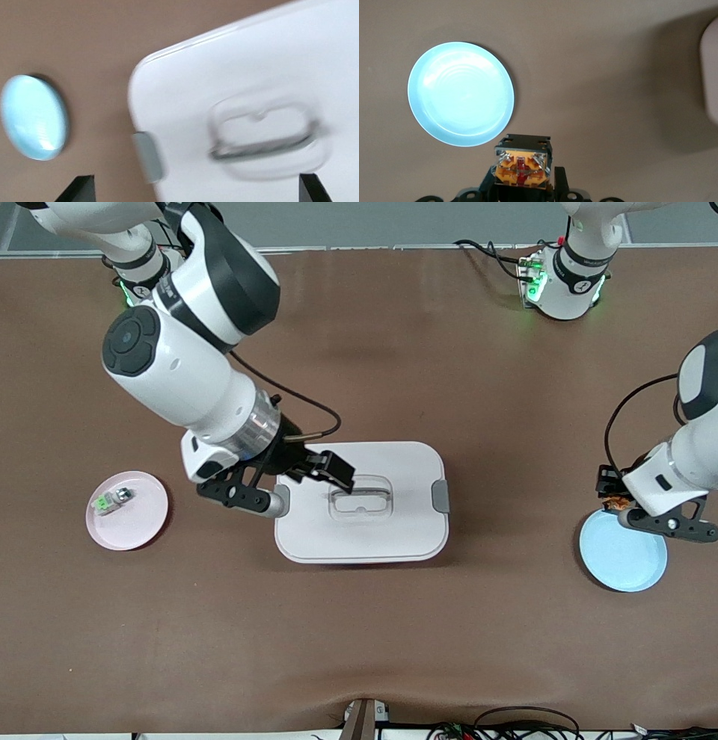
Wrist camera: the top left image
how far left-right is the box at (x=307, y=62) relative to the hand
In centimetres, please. right 9.7
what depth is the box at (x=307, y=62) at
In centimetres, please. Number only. 33.4
